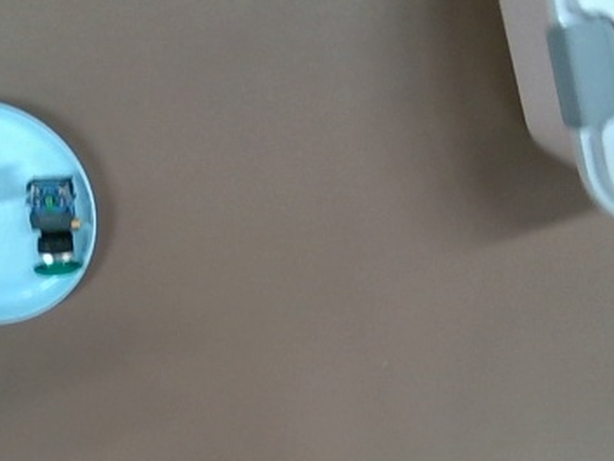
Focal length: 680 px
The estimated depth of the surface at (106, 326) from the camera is 576 millimeters.
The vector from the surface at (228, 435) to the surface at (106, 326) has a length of 158 millimeters.
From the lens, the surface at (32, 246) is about 544 millimeters away.
